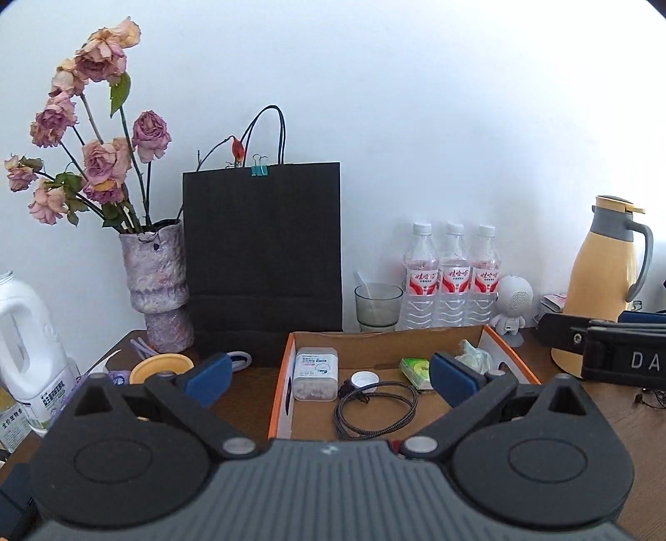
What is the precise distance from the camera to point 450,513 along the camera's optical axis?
3.8cm

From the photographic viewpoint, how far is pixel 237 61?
0.460m

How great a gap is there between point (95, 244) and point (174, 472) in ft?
2.482

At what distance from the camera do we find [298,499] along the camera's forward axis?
44 mm

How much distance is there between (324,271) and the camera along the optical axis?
1.517ft

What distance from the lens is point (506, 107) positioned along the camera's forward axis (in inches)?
18.41

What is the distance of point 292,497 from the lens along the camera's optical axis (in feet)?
0.146

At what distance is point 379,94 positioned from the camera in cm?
47.8

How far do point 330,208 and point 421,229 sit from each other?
0.582ft

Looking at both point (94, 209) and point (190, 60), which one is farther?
point (190, 60)

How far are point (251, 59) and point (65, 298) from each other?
30.32 inches

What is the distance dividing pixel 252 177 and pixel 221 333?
0.867 ft

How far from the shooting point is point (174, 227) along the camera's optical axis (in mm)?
487

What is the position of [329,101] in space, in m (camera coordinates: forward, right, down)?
(0.486, -0.004, -0.313)

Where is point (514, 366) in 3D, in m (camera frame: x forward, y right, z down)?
(0.383, 0.265, 0.127)

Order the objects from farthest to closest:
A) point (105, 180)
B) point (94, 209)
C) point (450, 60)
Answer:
point (450, 60)
point (94, 209)
point (105, 180)

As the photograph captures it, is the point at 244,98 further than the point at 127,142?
Yes

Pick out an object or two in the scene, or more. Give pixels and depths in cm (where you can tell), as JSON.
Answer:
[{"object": "pale green bag", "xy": [472, 357], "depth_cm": 41.5}, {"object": "white floss box", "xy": [314, 373], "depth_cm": 42.4}, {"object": "white cap", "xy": [364, 379], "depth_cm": 45.2}, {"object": "black paper bag", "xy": [264, 261], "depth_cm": 46.7}, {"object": "yellow mug", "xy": [160, 366]}, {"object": "coiled black cable", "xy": [376, 411]}]
